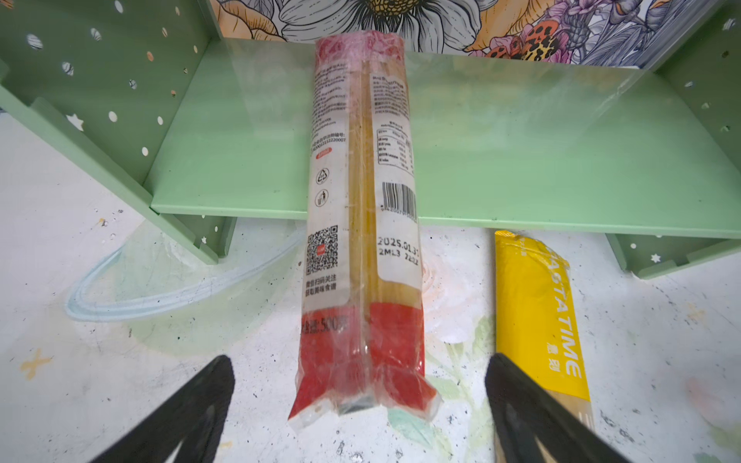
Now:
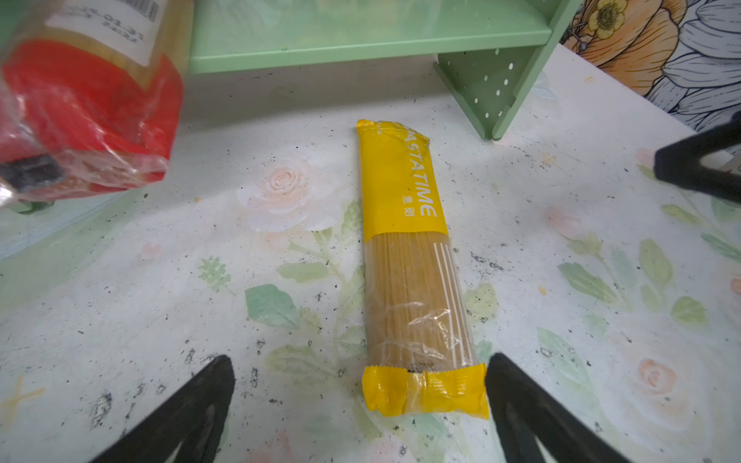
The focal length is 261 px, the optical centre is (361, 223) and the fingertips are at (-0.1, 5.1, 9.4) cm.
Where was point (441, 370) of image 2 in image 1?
out of view
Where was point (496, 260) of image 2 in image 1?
[627, 428]
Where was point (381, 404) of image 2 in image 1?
out of view
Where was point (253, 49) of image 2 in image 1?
[463, 216]
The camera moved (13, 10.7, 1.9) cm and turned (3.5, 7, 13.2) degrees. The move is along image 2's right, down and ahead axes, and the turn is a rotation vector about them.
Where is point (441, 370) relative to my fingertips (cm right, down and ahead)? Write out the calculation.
Same point in image 1: out of view, so can't triangulate
Depth ≈ 17.1 cm
Right of the camera ≈ 5.3 cm
Down from the camera ≈ 9.0 cm
Offset = (right, down, depth) - fingertips = (5.3, 9.0, 17.1) - (-0.1, 5.1, 9.4) = (5.4, 3.9, 7.7) cm
Would closing now pinch that exact spot? no
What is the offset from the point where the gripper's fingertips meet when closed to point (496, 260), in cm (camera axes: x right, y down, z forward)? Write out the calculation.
Same point in image 1: (627, 428)
Lens distortion: small
With the camera's turn undone = (627, 428) rotated by (-3.5, -7, -13.2) degrees = (614, 370)
Disparity in x = 614 - 496 = 118 px
Pixels from centre = 614 - 361 = 253 px
Depth = (focal length · move right - pixels from centre · move ahead) / disparity = (261 · 13 - 253 · 1.9) / 118 = (3393 - 480.7) / 118 = 2912.3 / 118 = 24.7 cm
Right of the camera ≈ 12.8 cm
Down from the camera ≈ 3.3 cm
Offset = (right, down, depth) - fingertips = (12.8, 3.3, 24.7) - (-0.1, 5.1, 9.4) = (12.9, -1.8, 15.3) cm
Would closing now pinch that exact spot? no
